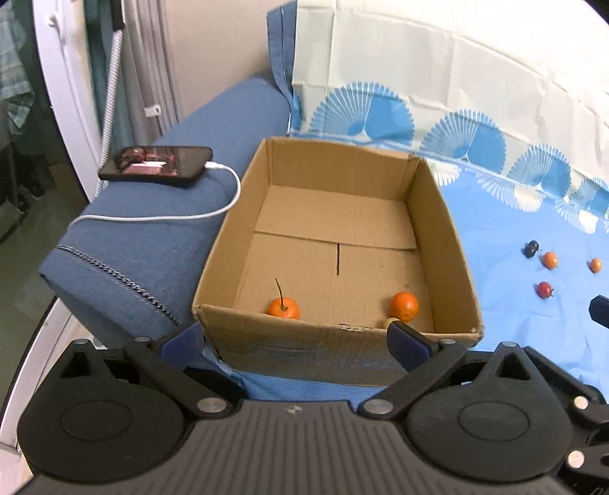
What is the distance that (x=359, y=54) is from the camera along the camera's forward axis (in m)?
0.565

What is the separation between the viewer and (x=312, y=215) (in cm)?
48.6

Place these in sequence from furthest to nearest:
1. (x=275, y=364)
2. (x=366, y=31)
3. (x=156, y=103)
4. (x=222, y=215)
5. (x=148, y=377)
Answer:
(x=156, y=103) → (x=366, y=31) → (x=222, y=215) → (x=275, y=364) → (x=148, y=377)

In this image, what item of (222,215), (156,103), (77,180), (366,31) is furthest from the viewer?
(77,180)

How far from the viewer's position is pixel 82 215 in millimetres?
261

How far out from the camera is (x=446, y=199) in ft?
1.880

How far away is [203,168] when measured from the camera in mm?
329

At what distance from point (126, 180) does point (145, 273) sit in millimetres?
154

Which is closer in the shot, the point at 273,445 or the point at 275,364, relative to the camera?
the point at 273,445

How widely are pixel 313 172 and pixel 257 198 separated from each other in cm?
12.7

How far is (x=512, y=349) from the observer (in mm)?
76

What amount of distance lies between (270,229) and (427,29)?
639mm

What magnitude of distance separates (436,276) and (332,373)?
19.6 centimetres

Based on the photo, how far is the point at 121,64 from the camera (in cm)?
53.3

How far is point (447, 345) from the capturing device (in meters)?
0.092

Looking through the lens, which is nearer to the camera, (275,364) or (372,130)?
(275,364)

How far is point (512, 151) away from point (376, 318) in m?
0.690

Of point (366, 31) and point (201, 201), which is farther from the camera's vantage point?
point (366, 31)

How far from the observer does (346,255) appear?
17.01 inches

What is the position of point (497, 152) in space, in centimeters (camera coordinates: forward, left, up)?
(62.2, -57.4, 28.9)

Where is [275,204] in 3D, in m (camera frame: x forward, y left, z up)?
(0.498, 0.040, 0.088)

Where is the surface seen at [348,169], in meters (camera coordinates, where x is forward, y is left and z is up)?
(0.493, -0.094, 0.153)

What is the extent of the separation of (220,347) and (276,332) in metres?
0.078
